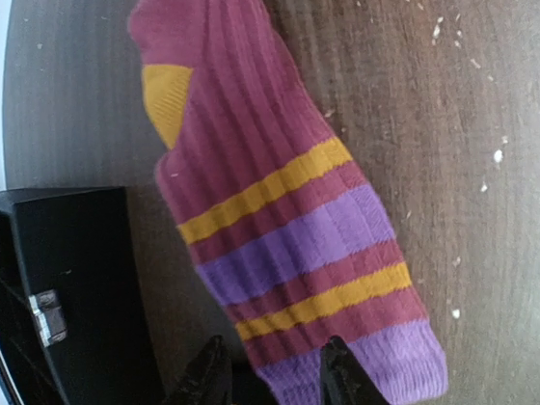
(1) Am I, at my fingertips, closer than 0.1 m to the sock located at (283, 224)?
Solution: Yep
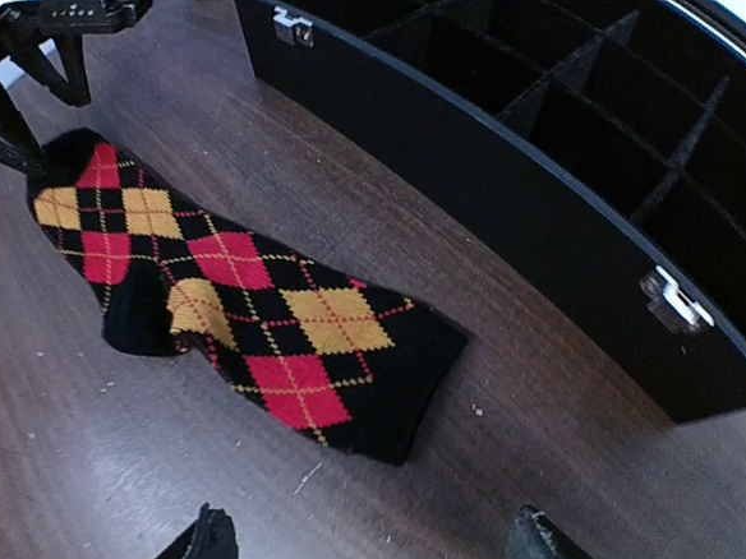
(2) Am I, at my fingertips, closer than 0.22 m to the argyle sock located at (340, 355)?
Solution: Yep
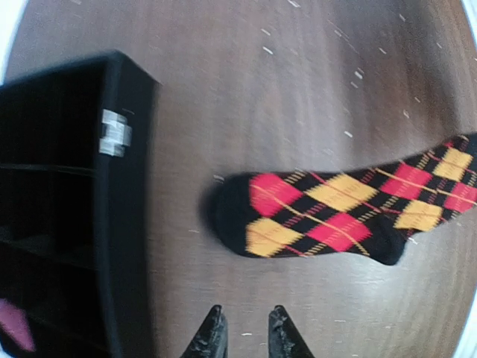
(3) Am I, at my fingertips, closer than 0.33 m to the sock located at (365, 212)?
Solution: Yep
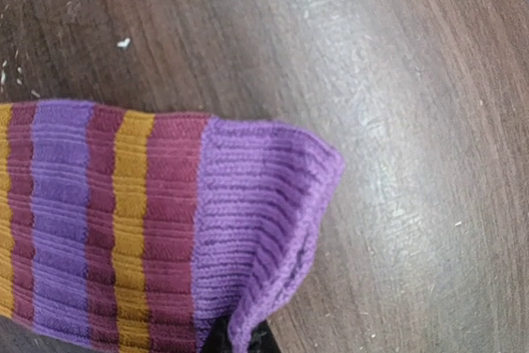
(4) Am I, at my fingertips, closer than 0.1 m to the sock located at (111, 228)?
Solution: Yep
